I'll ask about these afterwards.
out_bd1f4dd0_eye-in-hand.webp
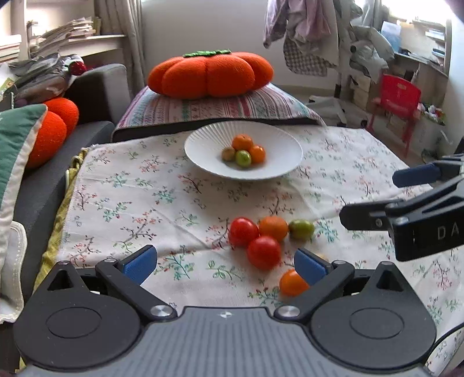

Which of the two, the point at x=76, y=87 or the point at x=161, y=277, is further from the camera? point at x=76, y=87
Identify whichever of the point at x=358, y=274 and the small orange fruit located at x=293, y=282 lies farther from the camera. small orange fruit located at x=293, y=282
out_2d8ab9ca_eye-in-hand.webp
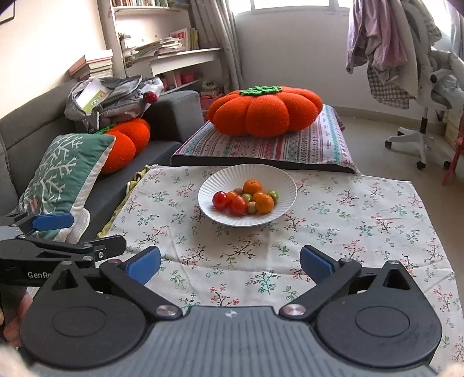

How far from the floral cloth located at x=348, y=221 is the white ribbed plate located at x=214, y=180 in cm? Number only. 31.7
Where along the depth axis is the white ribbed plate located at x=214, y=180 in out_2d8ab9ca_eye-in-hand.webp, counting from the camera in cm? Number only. 51.5
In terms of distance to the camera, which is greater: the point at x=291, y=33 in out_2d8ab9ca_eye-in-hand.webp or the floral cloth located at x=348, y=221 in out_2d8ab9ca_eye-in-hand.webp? point at x=291, y=33 in out_2d8ab9ca_eye-in-hand.webp
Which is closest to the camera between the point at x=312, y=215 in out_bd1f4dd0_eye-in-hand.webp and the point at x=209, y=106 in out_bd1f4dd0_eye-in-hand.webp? point at x=312, y=215 in out_bd1f4dd0_eye-in-hand.webp
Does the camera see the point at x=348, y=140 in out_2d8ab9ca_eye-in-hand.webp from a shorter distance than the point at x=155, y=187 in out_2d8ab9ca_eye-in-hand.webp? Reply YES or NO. NO
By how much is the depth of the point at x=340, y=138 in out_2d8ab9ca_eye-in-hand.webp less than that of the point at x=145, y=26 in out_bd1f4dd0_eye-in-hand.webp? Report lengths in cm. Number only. 80.5
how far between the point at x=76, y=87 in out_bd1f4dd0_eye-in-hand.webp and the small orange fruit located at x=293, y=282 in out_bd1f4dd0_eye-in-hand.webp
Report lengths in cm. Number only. 72.0
